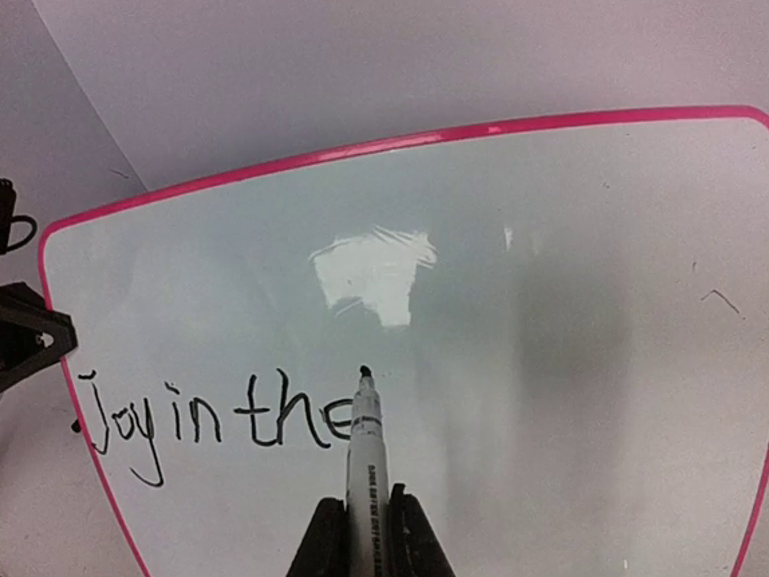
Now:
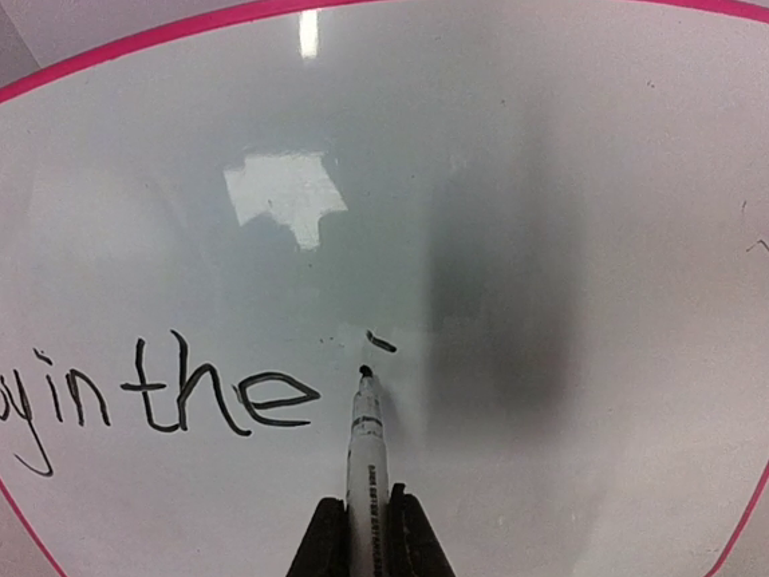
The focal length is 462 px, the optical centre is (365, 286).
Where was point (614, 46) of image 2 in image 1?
[577, 160]
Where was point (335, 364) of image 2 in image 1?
[394, 393]
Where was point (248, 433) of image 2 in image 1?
[328, 445]
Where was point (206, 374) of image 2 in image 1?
[301, 400]
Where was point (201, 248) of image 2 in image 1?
[302, 311]
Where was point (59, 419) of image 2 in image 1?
[178, 438]
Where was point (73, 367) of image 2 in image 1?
[196, 396]
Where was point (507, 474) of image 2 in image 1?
[522, 481]
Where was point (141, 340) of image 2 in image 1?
[254, 376]
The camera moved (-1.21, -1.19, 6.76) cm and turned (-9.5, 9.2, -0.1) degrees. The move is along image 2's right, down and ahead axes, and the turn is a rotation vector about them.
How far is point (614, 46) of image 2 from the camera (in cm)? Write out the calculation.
Same point in image 1: (577, 160)
Lens distortion: too large to triangulate
Estimated depth ≈ 11.0 cm
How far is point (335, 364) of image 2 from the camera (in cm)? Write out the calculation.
Same point in image 1: (394, 393)
Lens distortion: small
Without the rotation = (394, 393) rotated by (9.5, -9.2, 0.1) degrees = (320, 315)
Disparity in y = 315 - 364 = -49 px
Pixels from centre = 315 - 286 = 29 px
Depth = (focal length * move down - pixels from centre * move ahead) / disparity = (462 * (-1.19) - 29 * 6.76) / (-49) = (-549.78 - 196.04) / (-49) = -745.82 / (-49) = 15.2 cm
